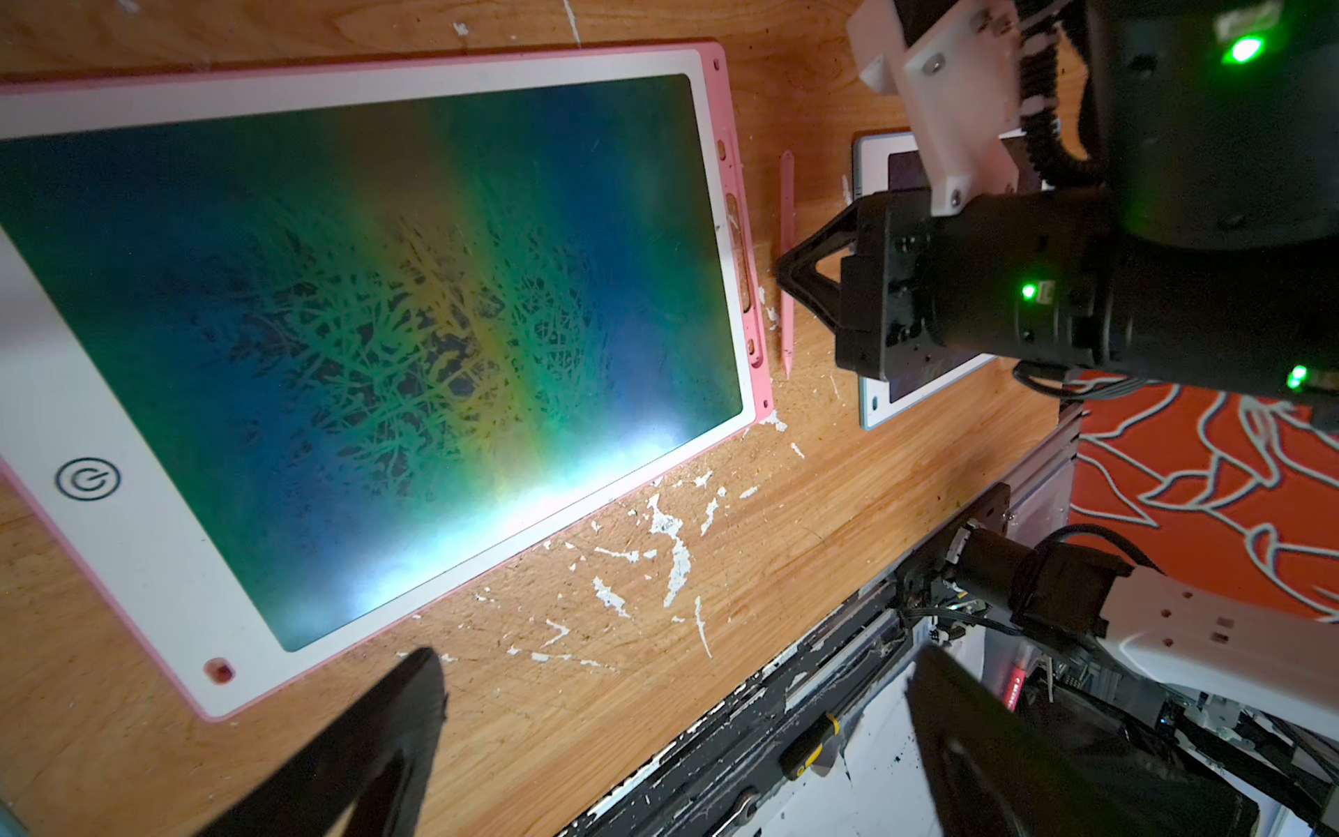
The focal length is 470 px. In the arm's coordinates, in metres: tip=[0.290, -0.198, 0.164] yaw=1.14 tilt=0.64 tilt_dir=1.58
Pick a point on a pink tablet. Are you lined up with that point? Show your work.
Pink tablet: at (379, 312)
Where the gripper would land, going straight down: (495, 469)
Gap right in the picture ~ -0.038 m
Gap up in the picture ~ 0.065 m
Picture right, in the arm's axes = (cos(yaw), sin(yaw)) = (cos(1.14), sin(1.14)) = (0.418, 0.909)
Picture up, in the arm's axes = (-sin(yaw), cos(yaw)) = (-0.909, 0.418)
Move = gap right * picture right + gap up * picture up = -0.038 * (0.418, 0.909) + 0.065 * (-0.909, 0.418) = (-0.075, -0.007) m
Goal = tip + move = (0.290, -0.198) + (-0.075, -0.007) = (0.215, -0.205) m
Length of the move = sqrt((-0.075)**2 + (-0.007)**2) = 0.075 m
Lined up (within 0.02 m)? 0.075 >= 0.02, so no
